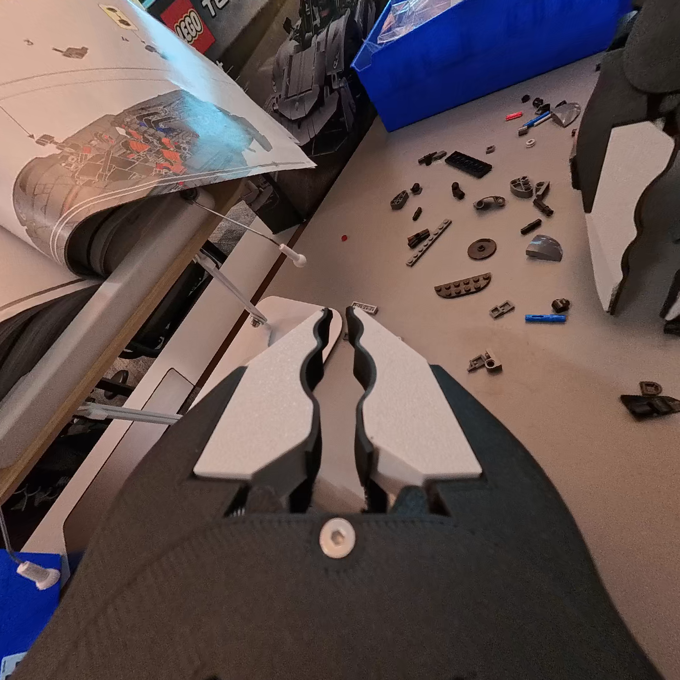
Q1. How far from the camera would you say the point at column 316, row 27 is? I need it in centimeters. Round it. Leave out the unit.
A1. 39

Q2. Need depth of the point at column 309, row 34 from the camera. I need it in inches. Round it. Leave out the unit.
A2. 15

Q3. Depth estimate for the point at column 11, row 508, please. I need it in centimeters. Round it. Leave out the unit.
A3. 136

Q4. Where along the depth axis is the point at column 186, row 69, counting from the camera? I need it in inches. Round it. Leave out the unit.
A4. 9

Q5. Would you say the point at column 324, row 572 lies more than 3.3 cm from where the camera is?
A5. yes

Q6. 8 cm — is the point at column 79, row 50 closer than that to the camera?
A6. no

